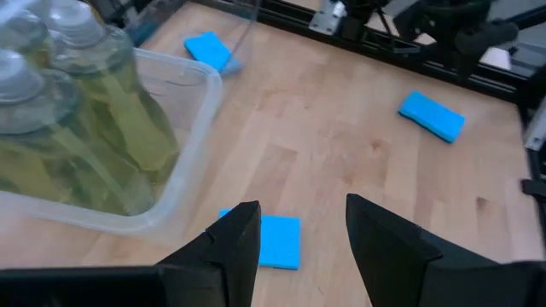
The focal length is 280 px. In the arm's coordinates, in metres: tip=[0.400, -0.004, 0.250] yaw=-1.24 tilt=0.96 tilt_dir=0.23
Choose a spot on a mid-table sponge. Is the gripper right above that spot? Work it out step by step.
Mid-table sponge: pixel (273, 240)
Going straight down, the gripper lands at: (253, 296)
Gap right in the picture: about 0.021 m
Gap up in the picture: about 0.061 m
Picture right, in the arm's axes = (cos(yaw), sin(yaw)) = (cos(-1.24), sin(-1.24)) = (0.325, -0.946)
Picture up, in the arm's axes = (-sin(yaw), cos(yaw)) = (0.946, 0.325)
Move = gap right * picture right + gap up * picture up = 0.021 * (0.325, -0.946) + 0.061 * (0.946, 0.325) = (0.065, 0.000) m
Target = tip + move = (0.400, -0.004) + (0.065, 0.000) = (0.465, -0.004) m
Length of the move = sqrt(0.065^2 + 0.000^2) = 0.065 m
Lined up (within 0.02 m)? 0.065 >= 0.02, so no
